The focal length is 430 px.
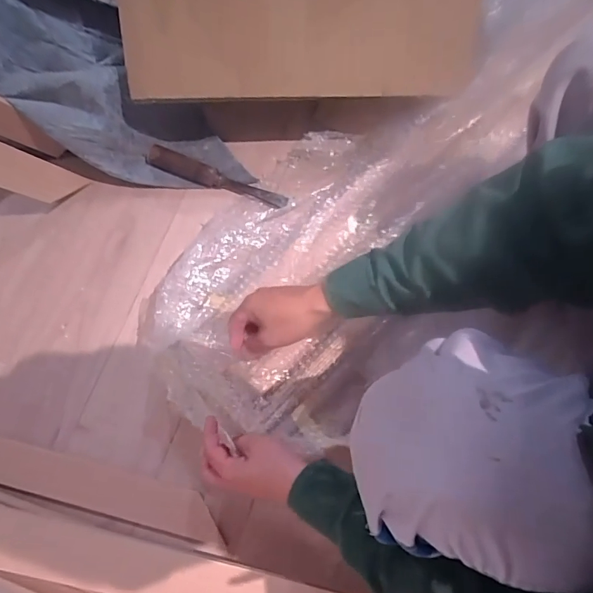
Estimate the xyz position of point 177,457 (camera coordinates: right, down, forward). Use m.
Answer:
(-0.175, 0.236, 0.629)

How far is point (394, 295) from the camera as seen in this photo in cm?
41.8

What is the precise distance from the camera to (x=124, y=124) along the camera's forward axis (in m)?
0.663

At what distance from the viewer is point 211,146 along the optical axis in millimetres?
707

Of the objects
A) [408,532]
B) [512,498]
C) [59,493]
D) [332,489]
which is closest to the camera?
[512,498]

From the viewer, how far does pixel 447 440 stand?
10.06 inches

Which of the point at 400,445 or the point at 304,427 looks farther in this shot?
the point at 304,427

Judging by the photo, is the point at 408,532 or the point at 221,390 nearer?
the point at 408,532

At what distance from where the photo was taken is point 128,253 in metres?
0.699

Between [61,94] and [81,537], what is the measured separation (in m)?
0.588

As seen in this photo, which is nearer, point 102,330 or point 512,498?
point 512,498

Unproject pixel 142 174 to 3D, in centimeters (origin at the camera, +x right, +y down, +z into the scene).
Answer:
(-25.0, -19.8, 69.9)

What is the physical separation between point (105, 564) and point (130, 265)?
1.359 feet

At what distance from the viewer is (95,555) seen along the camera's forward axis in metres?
0.480

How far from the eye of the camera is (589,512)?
25.3 cm

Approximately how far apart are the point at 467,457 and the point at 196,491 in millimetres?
476

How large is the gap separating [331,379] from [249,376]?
107 millimetres

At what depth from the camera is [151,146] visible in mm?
695

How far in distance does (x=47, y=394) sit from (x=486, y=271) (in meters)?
0.626

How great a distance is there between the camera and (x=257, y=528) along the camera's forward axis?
609mm

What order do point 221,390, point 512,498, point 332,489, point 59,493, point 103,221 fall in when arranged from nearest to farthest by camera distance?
point 512,498 < point 332,489 < point 221,390 < point 59,493 < point 103,221

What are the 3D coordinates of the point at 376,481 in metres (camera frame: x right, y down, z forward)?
(0.051, 0.118, 0.274)

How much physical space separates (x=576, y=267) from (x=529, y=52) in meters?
0.478
